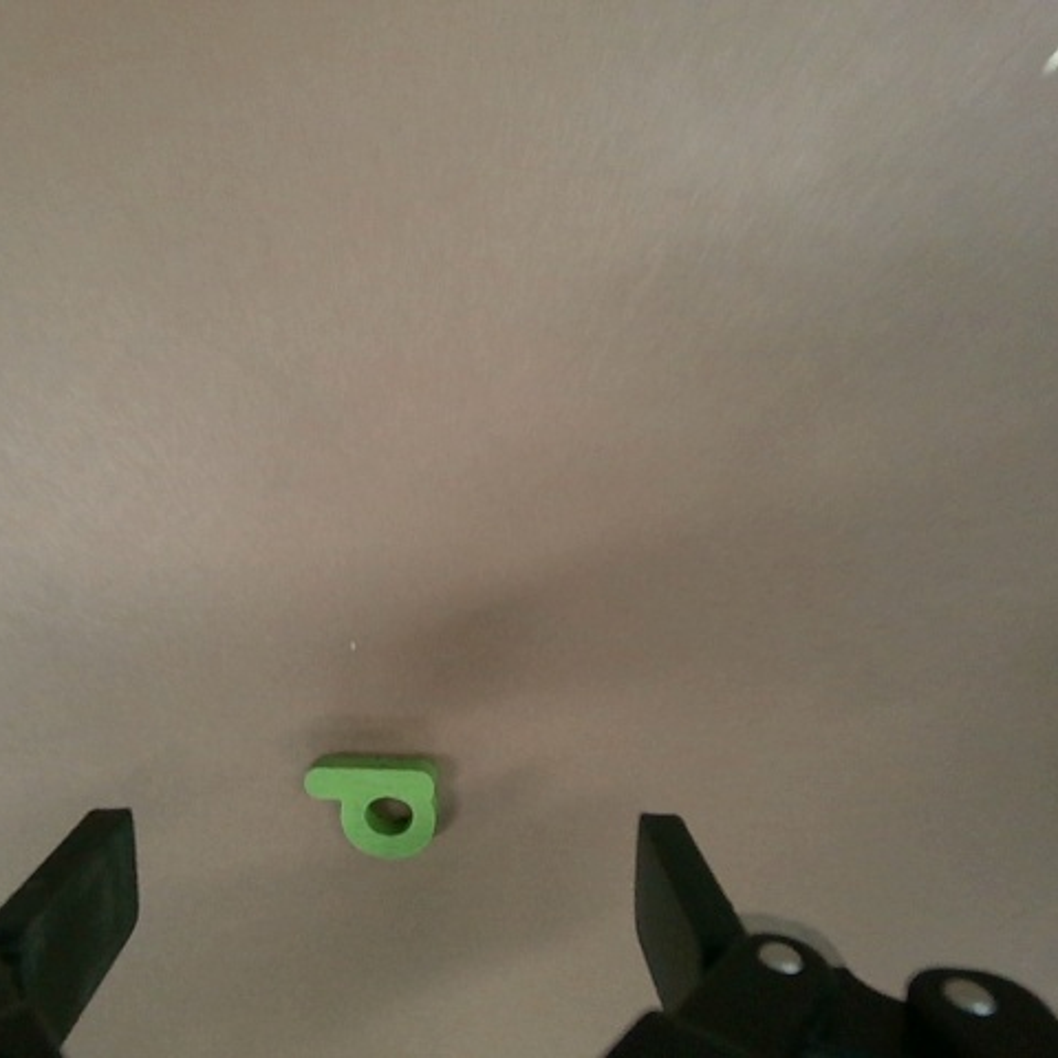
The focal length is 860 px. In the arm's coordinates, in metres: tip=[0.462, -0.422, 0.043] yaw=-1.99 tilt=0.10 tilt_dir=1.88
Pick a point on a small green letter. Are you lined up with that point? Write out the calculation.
Small green letter: at (380, 803)
Spot straight below the gripper: (409, 766)
Error right in the picture ≈ -0.008 m
Error up in the picture ≈ -0.014 m
Picture right, in the arm's axes = (cos(yaw), sin(yaw)) = (cos(-1.99), sin(-1.99)) = (-0.407, -0.913)
Picture up, in the arm's axes = (-sin(yaw), cos(yaw)) = (0.913, -0.407)
Move = error right × picture right + error up × picture up = -0.008 × (-0.407, -0.913) + (-0.014) × (0.913, -0.407) = (-0.010, 0.013) m
New position = tip + move = (0.462, -0.422) + (-0.010, 0.013) = (0.452, -0.409) m
Distance to move = √((-0.010)² + 0.013²) = 0.016 m
Lined up (within 0.02 m)? 0.016 < 0.02, so yes
